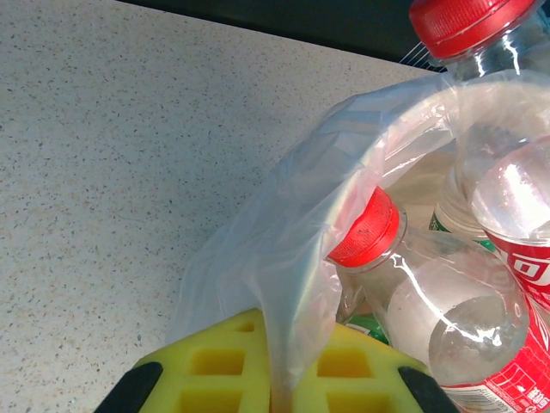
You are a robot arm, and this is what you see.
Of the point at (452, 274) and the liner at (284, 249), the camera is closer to the liner at (284, 249).
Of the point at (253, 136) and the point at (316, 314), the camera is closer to the point at (316, 314).
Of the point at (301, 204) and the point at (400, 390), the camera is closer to the point at (400, 390).
